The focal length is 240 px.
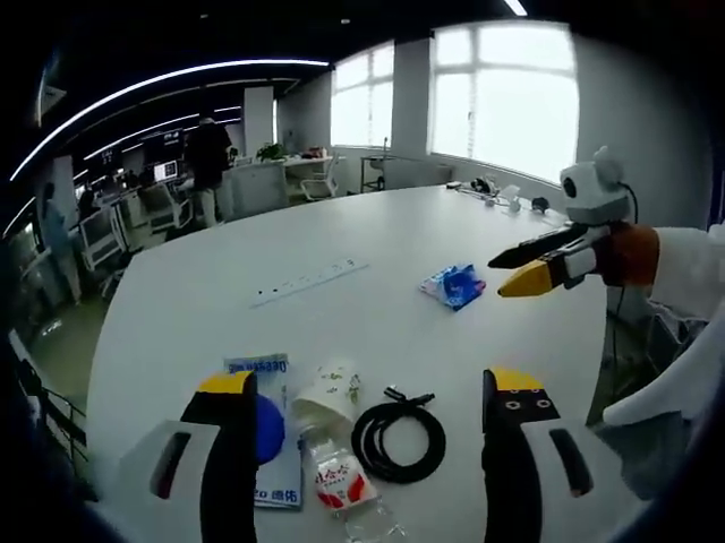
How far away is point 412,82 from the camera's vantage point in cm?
236.0

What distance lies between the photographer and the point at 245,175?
4.373 ft

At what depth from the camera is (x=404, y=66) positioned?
2.323 m

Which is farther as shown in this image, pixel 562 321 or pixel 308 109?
pixel 308 109

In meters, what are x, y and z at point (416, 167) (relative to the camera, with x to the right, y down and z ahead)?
(0.343, -0.748, 1.640)

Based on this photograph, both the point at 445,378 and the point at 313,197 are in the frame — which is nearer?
the point at 445,378

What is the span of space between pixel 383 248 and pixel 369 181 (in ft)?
9.681

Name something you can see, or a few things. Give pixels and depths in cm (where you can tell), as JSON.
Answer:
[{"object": "blue packet", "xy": [453, 284], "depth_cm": 48.7}, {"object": "white table", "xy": [374, 248], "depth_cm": 66.5}, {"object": "blue-and-white leaflet", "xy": [267, 436], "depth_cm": 20.9}, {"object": "red label", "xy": [343, 487]}, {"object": "paper cup", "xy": [327, 390], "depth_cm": 22.5}, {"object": "white power strip", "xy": [309, 281], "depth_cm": 51.4}]

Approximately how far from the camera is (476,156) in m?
2.225

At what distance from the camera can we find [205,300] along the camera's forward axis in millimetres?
433

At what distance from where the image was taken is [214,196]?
2138 millimetres

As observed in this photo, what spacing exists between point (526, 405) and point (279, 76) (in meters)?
6.159

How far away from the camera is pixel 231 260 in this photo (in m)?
0.582

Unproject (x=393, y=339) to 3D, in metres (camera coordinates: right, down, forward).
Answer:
(0.038, 0.116, 0.376)

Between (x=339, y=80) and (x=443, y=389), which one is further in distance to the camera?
(x=339, y=80)

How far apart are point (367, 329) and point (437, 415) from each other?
0.187 metres

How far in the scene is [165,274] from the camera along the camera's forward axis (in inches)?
20.05

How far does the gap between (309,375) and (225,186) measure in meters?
1.467
